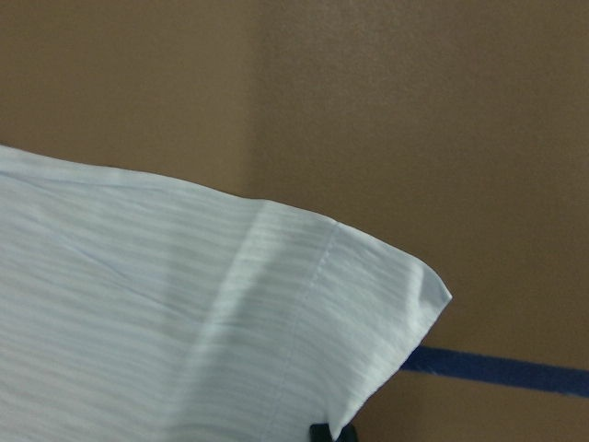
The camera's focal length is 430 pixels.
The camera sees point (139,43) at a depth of 16 centimeters.
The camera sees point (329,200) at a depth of 16 centimeters.
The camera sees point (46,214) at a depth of 16 centimeters.
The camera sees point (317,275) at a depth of 16 centimeters.
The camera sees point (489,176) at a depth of 15 centimeters.
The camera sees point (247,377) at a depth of 16 centimeters.
